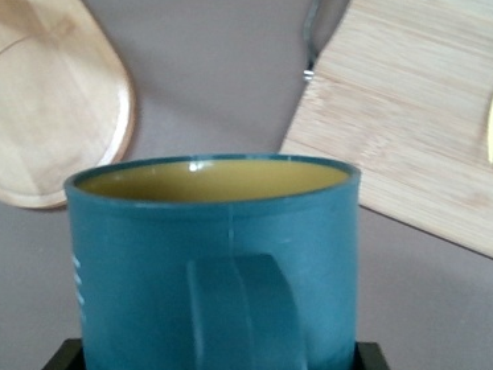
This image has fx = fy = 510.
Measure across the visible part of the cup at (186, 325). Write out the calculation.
Real size ≈ 6.6 cm
Edge pixels: (81, 325), (354, 325)
Size in the image = 354 − 81 = 273 px
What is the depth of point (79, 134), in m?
0.36
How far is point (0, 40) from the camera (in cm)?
37.8
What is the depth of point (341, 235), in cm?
11.6
